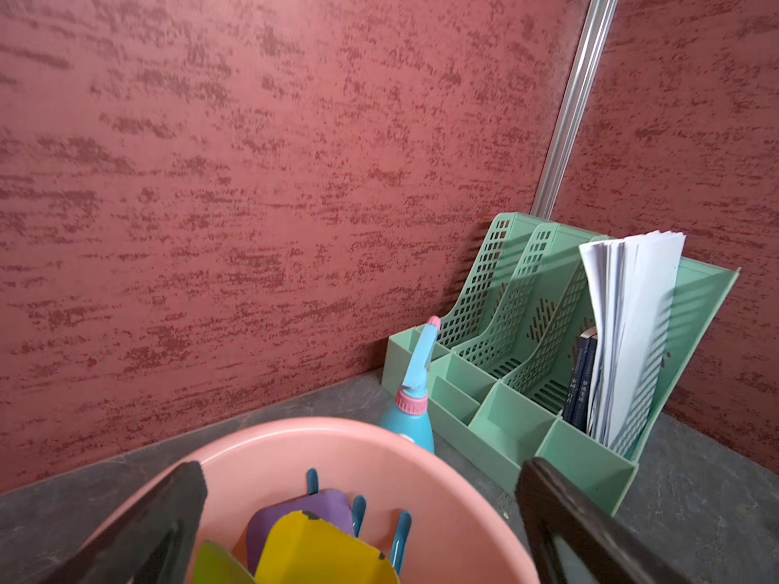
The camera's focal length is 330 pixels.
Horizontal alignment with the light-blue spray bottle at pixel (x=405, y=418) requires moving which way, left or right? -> right
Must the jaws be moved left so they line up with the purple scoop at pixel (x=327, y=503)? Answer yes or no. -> Yes
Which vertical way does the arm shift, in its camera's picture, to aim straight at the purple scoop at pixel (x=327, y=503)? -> down
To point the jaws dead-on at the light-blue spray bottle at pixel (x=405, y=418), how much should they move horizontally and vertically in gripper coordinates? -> 0.042 m to the right / 0.155 m down
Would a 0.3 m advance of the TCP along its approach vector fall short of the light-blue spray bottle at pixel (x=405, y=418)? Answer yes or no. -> No
